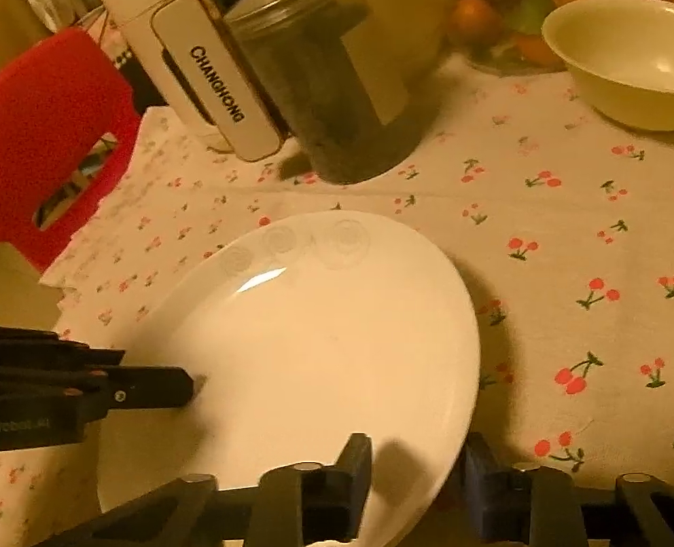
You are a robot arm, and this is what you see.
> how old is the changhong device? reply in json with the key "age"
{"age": "can't tell from the photo"}
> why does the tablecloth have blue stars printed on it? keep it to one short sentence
it doesn't have blue stars, it's printed with little red cherries and green leaves.
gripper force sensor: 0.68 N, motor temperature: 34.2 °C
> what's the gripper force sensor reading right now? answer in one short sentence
the gripper force sensor reads 0.68 N.
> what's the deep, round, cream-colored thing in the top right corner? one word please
bowl
> Looking at this photo, what's the depth of the cream bowl at (647,51) (mm)?
241
